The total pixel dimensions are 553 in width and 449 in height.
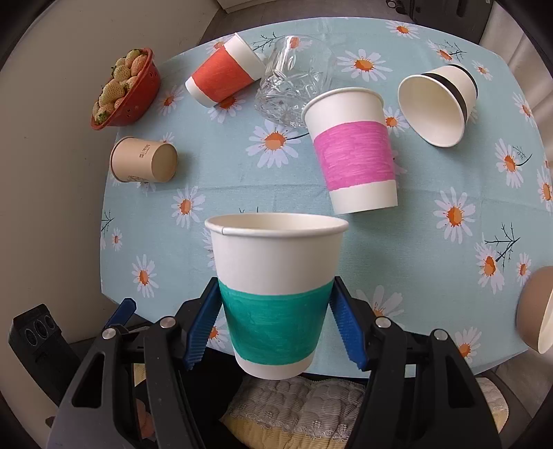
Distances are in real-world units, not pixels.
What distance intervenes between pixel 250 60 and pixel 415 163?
20.7 cm

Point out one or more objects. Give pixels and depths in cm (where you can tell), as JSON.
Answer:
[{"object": "black-banded cup", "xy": [439, 103]}, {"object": "teal band", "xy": [275, 328]}, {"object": "pink-banded cup", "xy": [356, 152], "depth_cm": 13.3}]

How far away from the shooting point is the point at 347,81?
195mm

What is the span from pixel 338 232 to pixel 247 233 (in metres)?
0.039

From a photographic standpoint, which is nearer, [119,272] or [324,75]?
[324,75]

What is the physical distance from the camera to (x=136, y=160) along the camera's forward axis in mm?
216

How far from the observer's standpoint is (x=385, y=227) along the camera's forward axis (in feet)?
0.588

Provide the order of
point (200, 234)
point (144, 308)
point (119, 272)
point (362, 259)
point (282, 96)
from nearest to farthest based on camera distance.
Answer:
point (282, 96) < point (362, 259) < point (200, 234) < point (144, 308) < point (119, 272)

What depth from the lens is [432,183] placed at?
0.538 feet

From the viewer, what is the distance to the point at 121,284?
0.964 ft

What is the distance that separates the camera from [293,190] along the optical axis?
0.209 metres

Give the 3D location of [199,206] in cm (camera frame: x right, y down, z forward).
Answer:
(-8.9, -2.9, 24.4)

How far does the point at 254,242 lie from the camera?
80 mm

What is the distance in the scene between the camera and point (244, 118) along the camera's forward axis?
23.2cm

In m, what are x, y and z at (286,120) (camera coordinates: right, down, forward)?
(0.013, -0.114, 0.199)

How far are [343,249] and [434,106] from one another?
0.540 ft

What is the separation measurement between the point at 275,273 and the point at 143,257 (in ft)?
0.898

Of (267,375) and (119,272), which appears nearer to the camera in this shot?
(267,375)
